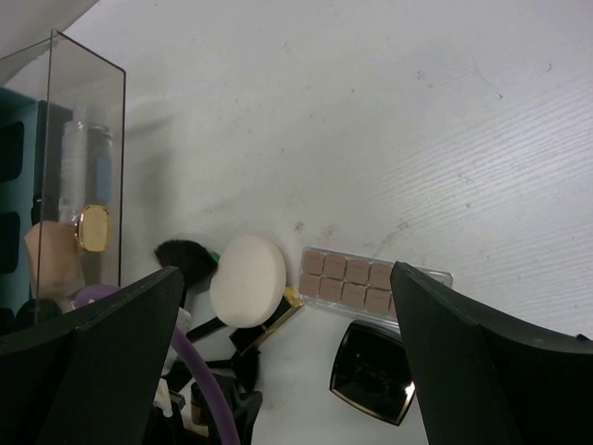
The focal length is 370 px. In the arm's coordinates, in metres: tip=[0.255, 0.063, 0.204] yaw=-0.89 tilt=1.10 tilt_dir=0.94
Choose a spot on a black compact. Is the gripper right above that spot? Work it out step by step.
Black compact: pixel (372, 375)
Spot straight below the gripper: (390, 278)
Offset right in the picture ≈ -0.015 m
Offset up in the picture ≈ -0.076 m
Picture right, in the arm's axes = (cos(yaw), sin(yaw)) = (cos(-0.89), sin(-0.89)) = (0.629, -0.777)
Picture up, in the arm's axes = (-sin(yaw), cos(yaw)) = (0.777, 0.629)
Move = offset right × picture right + offset up × picture up = -0.015 × (0.629, -0.777) + (-0.076) × (0.777, 0.629) = (-0.068, -0.036) m
Target = tip + move = (0.255, 0.063) + (-0.068, -0.036) = (0.187, 0.027) m
Distance to move = √((-0.068)² + (-0.036)²) = 0.077 m
Lined up (within 0.02 m)? 0.077 ≥ 0.02, so no
